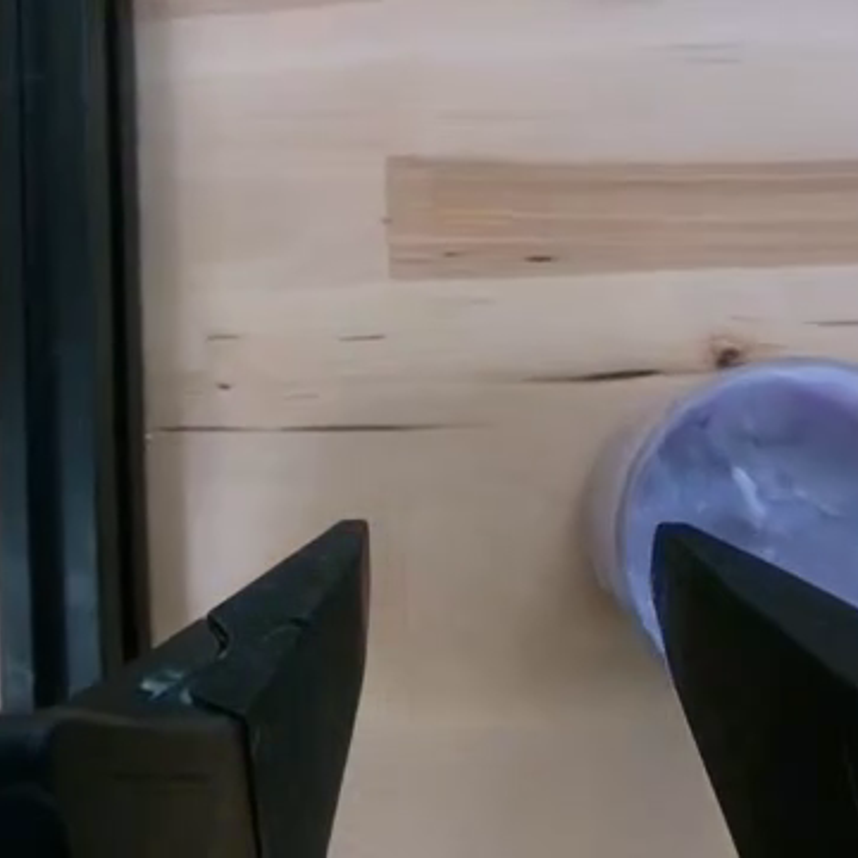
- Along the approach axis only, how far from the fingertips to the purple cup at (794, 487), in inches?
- It's 0.8 inches.
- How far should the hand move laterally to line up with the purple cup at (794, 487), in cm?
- 4.8 centimeters right, more or less.
